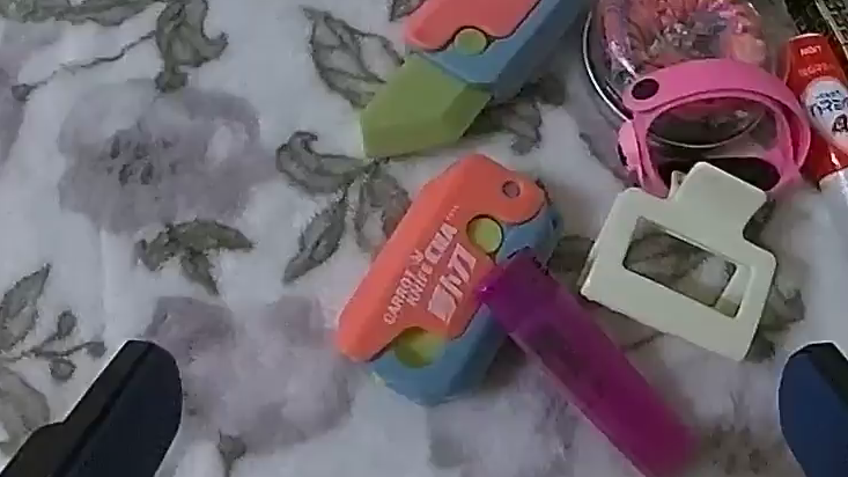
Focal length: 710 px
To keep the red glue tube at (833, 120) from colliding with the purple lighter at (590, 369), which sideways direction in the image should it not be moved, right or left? Left.
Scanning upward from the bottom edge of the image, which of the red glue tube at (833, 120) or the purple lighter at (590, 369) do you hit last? The red glue tube.
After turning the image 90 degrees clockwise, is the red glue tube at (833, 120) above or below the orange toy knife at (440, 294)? Below.
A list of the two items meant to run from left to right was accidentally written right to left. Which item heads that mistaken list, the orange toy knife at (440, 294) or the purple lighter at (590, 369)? The purple lighter.
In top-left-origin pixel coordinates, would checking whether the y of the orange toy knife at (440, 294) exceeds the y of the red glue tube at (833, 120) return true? Yes.
